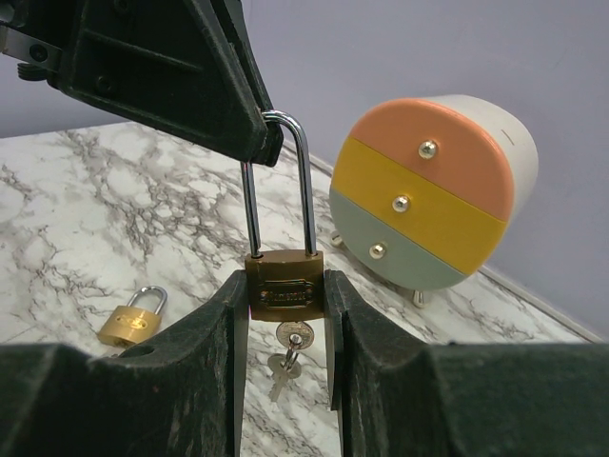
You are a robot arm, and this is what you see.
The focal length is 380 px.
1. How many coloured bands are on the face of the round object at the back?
There are three coloured bands on its face.
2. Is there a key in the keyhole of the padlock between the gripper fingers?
Yes, a key is sticking out of the bottom of that padlock.
3. I want to know how far the table at pixel (115, 209) is from the camera. (Unit: mm)
528 millimetres
4. How much is the distance from the table at pixel (115, 209) to the shackle at pixel (306, 189)? (Unit: mm)
473 millimetres
5. Pick the nearer of pixel (234, 162) and the spare padlock at pixel (133, 321).
the spare padlock at pixel (133, 321)
6. What's the 3D distance the spare padlock at pixel (133, 321) to the key at pixel (293, 334)? (Unit: mm)
288 millimetres
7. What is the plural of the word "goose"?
Geese
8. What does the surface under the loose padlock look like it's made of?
White and grey marble
